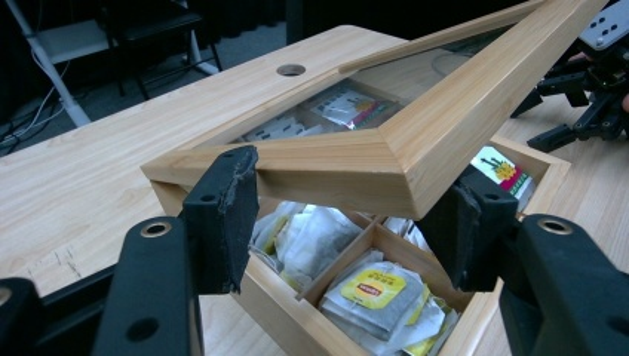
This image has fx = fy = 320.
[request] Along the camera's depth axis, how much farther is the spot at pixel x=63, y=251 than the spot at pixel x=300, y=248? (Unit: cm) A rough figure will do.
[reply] 8 centimeters.
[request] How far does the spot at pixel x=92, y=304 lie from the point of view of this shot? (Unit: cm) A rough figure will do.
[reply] 7 centimeters.
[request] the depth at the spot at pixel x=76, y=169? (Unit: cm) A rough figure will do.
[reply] 36 centimeters.
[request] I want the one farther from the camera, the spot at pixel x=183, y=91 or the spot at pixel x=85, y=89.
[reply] The spot at pixel x=85, y=89.
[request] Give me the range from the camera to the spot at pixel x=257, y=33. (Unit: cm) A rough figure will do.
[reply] 269 centimeters.
